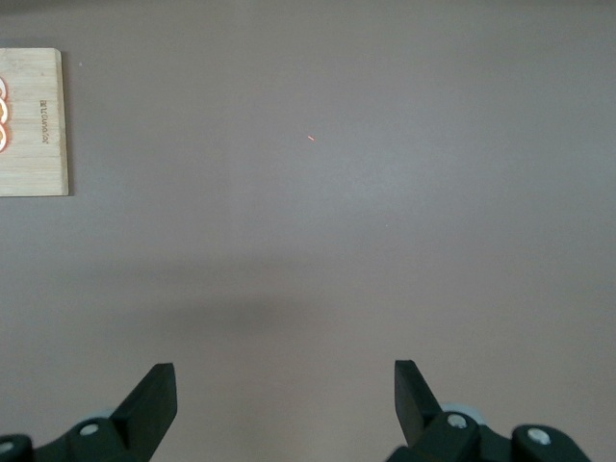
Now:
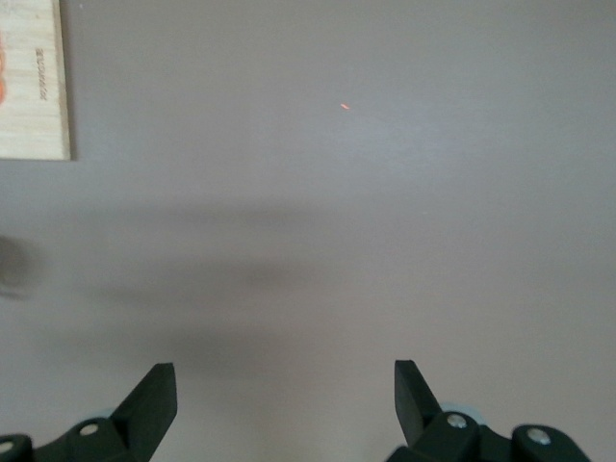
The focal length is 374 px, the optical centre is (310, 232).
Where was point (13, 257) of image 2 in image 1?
[12, 287]
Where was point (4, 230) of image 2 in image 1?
[3, 262]
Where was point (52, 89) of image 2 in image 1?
[53, 134]
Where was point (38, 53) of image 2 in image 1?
[42, 104]
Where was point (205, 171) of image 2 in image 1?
[191, 199]
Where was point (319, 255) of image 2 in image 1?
[295, 269]
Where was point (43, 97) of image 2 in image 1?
[45, 141]
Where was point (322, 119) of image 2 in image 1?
[292, 150]
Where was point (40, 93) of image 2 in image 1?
[43, 138]
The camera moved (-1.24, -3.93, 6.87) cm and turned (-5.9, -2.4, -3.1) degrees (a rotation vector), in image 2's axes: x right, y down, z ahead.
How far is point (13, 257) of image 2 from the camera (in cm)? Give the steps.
Match in image 1: (12, 287)
Lens distortion: small
With the camera's turn undone = (12, 287) rotated by (5.9, 2.4, 3.1) degrees = (37, 232)
Shift in y = 232 - 257 = -25 px
Pixels from centre = 232 - 232 = 0 px
Depth = (focal length × move down - pixels from centre × move ahead) / shift = (374 × (-3.93) - 0 × 6.87) / (-25) = (-1469.82 - 0) / (-25) = -1469.82 / (-25) = 58.8 cm
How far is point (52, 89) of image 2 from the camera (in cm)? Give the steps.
Match in image 1: (53, 134)
Lens distortion: small
With the camera's turn undone = (53, 134) rotated by (5.9, 2.4, 3.1) degrees = (74, 81)
Shift in x = 74 - 52 = 22 px
Pixels from centre = 74 - 310 = -236 px
Depth = (focal length × move right - pixels from centre × move ahead) / shift = (374 × (-1.24) - (-236) × 6.87) / 22 = (-463.76 - (-1621.32)) / 22 = 1157.56 / 22 = 52.6 cm
